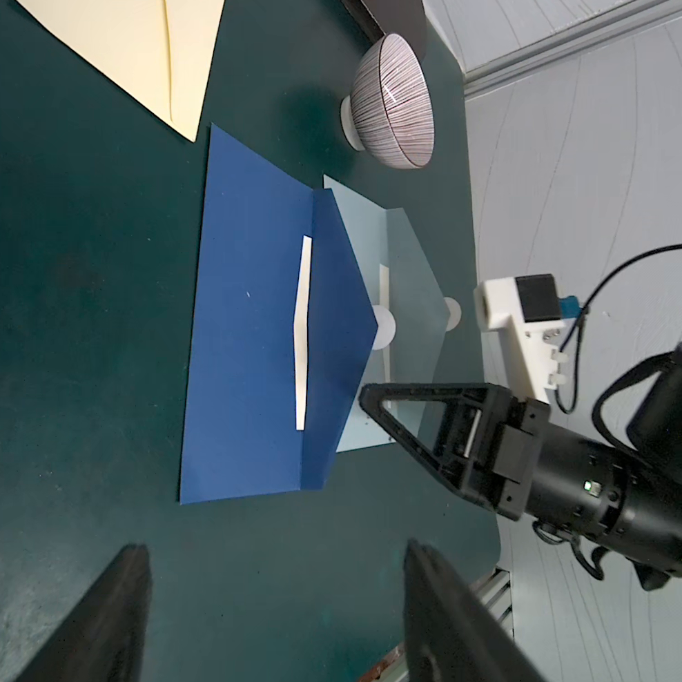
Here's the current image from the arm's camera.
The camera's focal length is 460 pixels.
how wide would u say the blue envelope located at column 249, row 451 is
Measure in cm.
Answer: I'd put it at 12.4 cm.
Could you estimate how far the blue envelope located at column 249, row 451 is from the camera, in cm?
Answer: 29.7 cm, roughly.
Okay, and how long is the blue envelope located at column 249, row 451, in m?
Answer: It comes to about 0.219 m.
